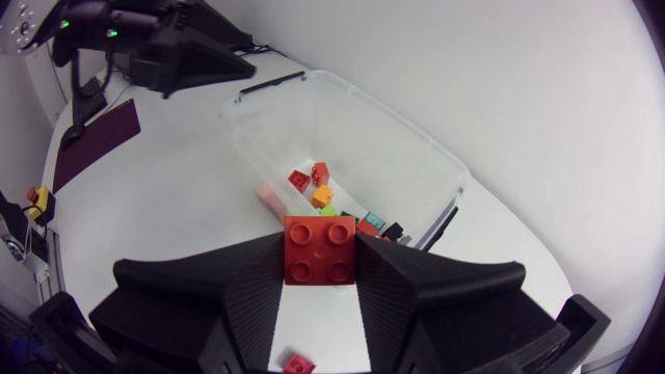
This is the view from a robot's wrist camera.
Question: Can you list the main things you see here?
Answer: Toy bricks, a clear bin, gripper fingers, another robot arm, a white table, a keyboard and a mouse.

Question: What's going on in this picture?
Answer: A gripper holds a red toy brick above a white table, with a clear bin of colourful bricks and another robot arm nearby.

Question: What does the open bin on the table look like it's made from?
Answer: It looks like it's made of clear plastic.

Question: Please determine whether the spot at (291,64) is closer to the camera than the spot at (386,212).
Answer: No

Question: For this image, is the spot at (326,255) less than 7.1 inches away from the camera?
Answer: Yes

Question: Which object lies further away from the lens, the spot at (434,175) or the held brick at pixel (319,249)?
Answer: spot at (434,175)

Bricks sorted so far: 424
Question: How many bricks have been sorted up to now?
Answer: So far, 424 bricks have been sorted.

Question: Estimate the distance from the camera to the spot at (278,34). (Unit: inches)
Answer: 30.7

